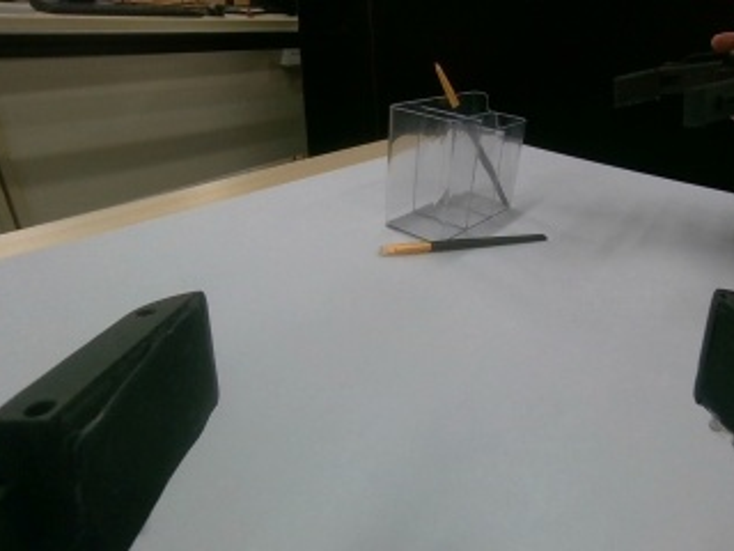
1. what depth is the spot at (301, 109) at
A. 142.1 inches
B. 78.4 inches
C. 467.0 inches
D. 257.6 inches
B
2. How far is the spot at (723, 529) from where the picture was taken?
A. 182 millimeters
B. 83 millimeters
A
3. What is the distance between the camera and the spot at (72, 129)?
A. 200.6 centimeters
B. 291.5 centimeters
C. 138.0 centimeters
C
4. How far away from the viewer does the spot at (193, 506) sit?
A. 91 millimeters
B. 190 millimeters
B
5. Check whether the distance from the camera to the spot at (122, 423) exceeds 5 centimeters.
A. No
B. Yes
B
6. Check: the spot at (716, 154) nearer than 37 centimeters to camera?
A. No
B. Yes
A
